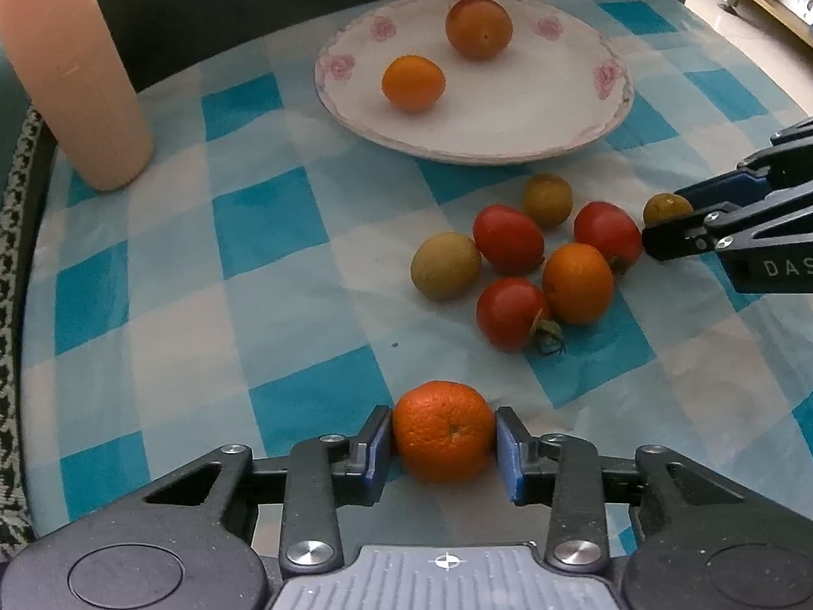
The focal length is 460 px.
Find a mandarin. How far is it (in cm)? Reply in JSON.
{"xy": [443, 431], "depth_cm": 13.7}
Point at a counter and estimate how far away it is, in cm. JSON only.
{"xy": [301, 280], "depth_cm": 19.8}
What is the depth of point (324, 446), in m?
0.106
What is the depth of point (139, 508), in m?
0.061
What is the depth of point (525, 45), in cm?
26.6
